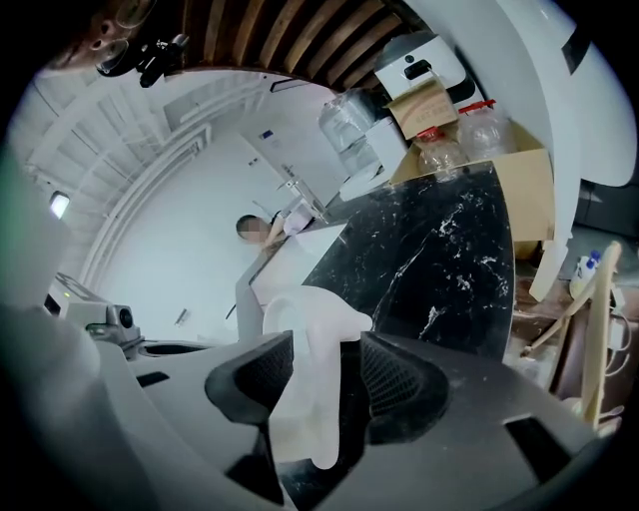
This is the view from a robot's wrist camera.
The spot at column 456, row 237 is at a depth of 5.3 in.
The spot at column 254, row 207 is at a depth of 86.0 in.
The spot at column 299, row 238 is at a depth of 24.3 in.
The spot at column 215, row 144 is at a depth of 68.6 in.
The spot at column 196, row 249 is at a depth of 69.9 in.
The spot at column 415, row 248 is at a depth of 6.6 in.
